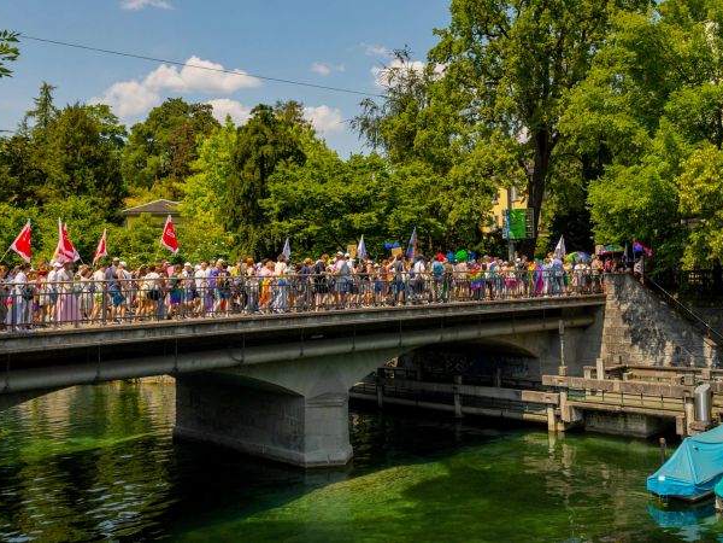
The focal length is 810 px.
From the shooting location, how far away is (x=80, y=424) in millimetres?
32589

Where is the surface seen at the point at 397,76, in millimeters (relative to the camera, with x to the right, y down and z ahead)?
(2382, -12935, 53993)

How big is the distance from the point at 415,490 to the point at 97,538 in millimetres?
8202

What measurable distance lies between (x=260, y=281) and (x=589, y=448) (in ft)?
40.4

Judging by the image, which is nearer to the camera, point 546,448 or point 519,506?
point 519,506

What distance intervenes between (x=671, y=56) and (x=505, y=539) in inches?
918

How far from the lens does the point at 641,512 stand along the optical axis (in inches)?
766

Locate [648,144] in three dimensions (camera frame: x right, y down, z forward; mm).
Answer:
(11744, -5200, 32536)

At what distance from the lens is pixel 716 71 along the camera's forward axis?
32747mm

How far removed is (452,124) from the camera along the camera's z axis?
137ft

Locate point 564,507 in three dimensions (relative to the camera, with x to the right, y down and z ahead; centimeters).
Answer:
(510, 592, 2014)

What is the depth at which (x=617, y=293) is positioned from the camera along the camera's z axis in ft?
113

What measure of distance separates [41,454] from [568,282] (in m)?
20.6

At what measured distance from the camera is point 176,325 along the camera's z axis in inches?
777

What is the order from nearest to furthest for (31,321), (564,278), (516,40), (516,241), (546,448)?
(31,321) → (546,448) → (564,278) → (516,40) → (516,241)

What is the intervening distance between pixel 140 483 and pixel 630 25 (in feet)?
83.7

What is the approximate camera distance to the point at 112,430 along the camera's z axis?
31.1 meters

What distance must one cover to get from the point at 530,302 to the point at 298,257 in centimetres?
1695

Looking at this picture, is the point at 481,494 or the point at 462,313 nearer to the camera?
the point at 481,494

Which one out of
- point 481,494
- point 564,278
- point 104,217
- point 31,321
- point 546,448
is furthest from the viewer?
point 104,217

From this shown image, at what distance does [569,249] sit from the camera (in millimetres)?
50640

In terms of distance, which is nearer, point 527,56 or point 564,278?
point 564,278

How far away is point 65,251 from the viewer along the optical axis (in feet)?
70.9
